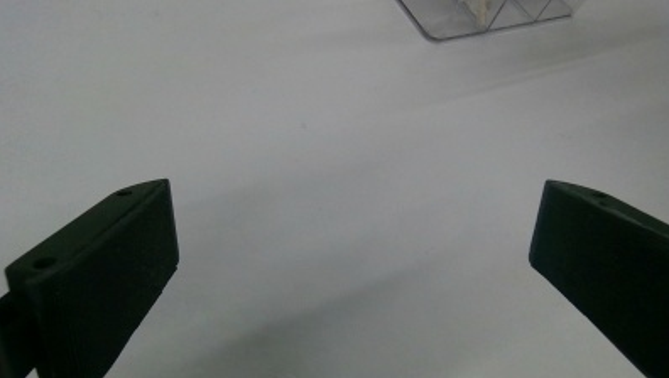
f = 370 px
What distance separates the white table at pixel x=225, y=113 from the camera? about 16.9 cm
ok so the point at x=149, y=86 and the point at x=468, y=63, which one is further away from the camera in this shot the point at x=468, y=63
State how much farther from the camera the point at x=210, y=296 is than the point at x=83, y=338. about 6.9 cm
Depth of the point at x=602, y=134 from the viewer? about 20.7 cm
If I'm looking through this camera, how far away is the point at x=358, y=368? about 12.7 cm
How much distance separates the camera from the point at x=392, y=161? about 17.3 cm
